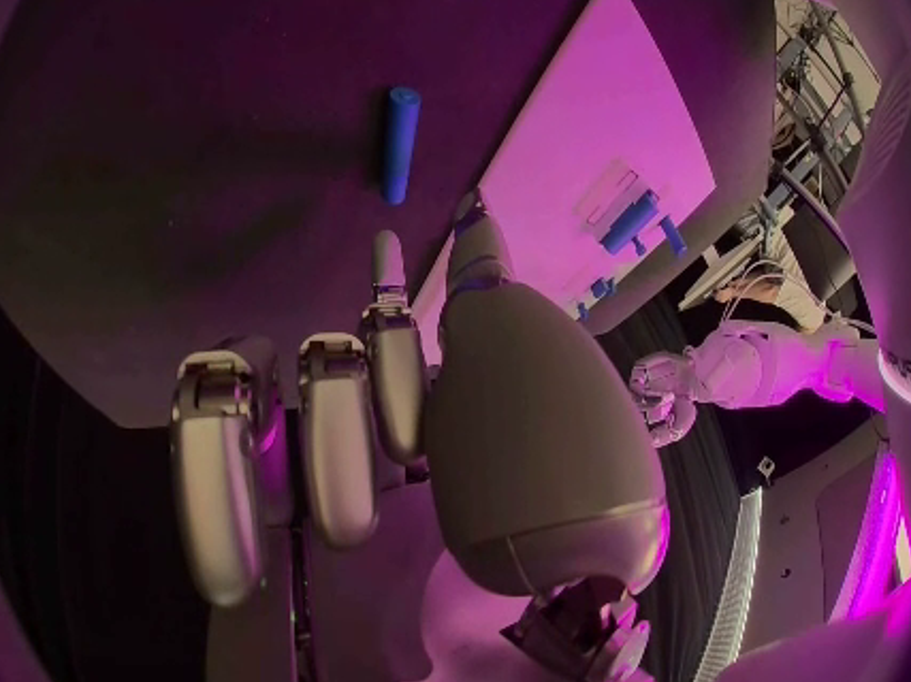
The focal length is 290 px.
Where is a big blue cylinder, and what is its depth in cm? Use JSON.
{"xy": [404, 105], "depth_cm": 10.9}
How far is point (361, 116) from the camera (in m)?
0.120
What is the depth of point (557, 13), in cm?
10.5
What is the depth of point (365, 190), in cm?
15.4
